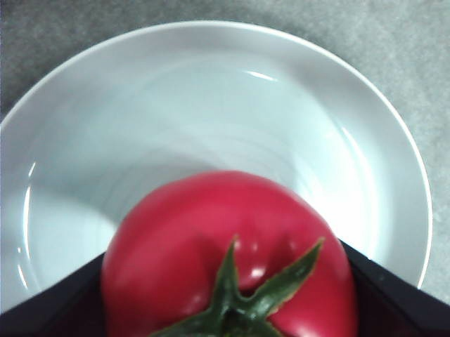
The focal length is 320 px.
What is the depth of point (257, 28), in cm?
11.0
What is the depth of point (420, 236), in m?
0.142
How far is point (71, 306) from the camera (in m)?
0.080
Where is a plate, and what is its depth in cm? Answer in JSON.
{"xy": [164, 103], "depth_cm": 12.7}
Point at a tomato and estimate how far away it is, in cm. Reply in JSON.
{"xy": [167, 248], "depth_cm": 7.5}
